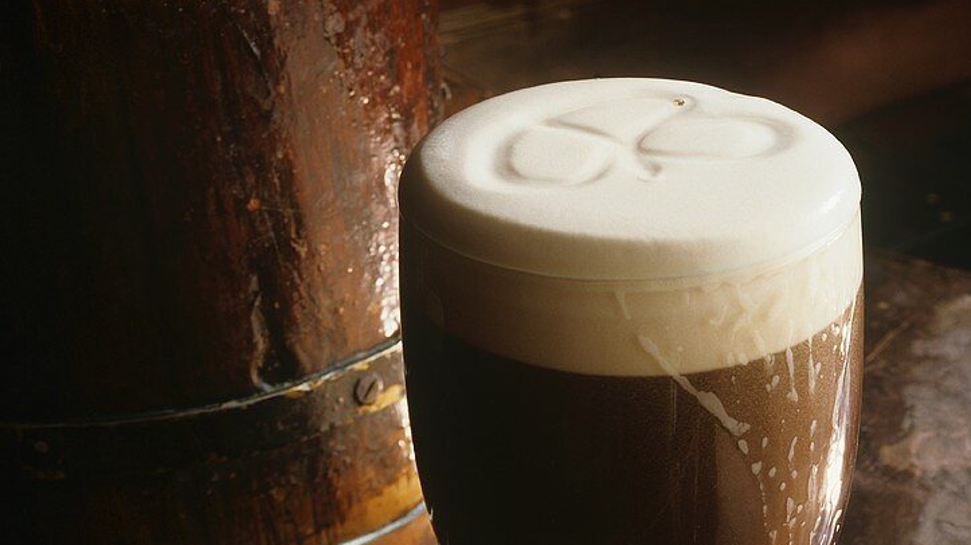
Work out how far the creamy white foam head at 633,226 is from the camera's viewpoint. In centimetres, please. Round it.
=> 44 centimetres
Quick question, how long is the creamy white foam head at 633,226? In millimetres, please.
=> 101 millimetres
